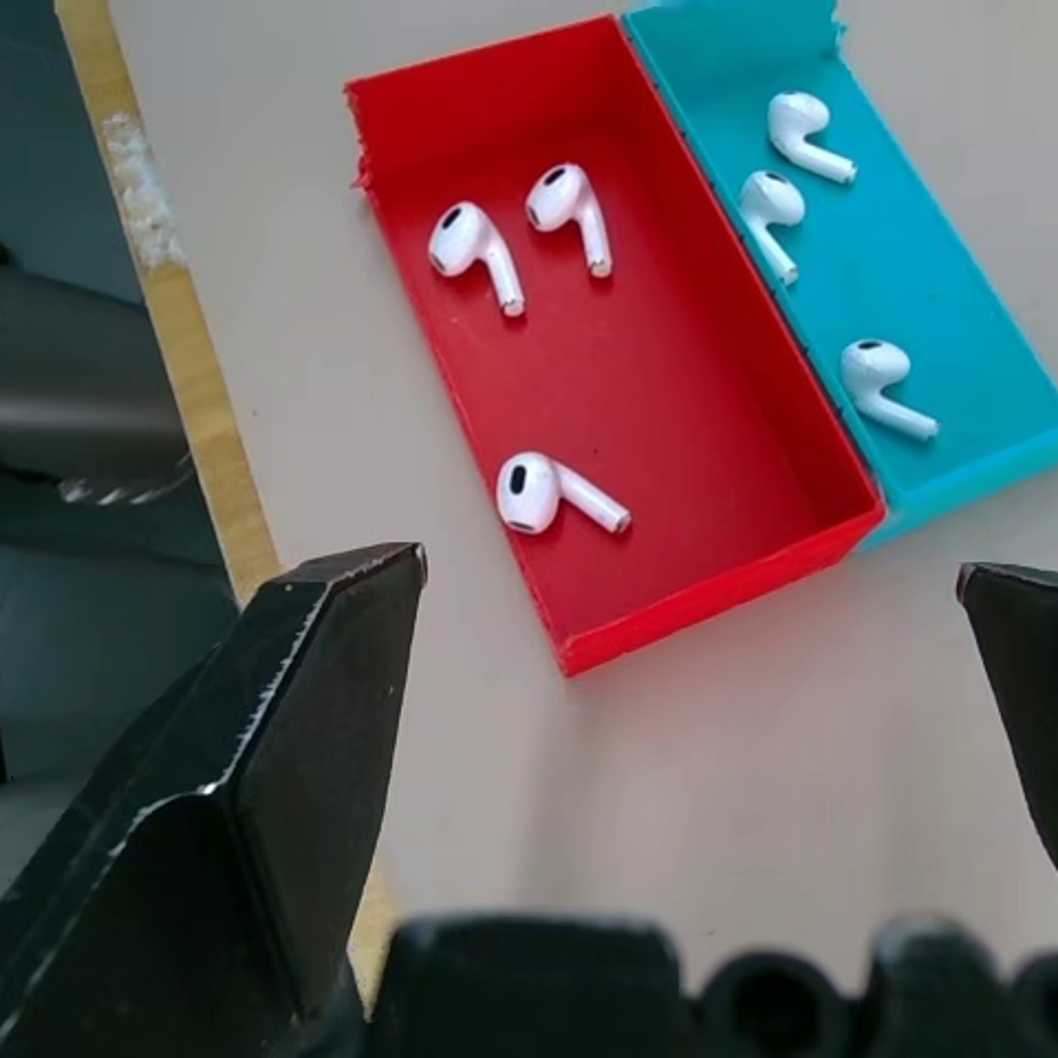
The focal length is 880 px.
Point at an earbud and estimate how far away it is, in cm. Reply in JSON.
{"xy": [466, 236], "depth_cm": 22.4}
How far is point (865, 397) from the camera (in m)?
0.225
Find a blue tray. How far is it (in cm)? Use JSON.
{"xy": [889, 270], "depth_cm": 24.5}
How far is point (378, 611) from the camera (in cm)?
8.5
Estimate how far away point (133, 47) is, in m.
0.257
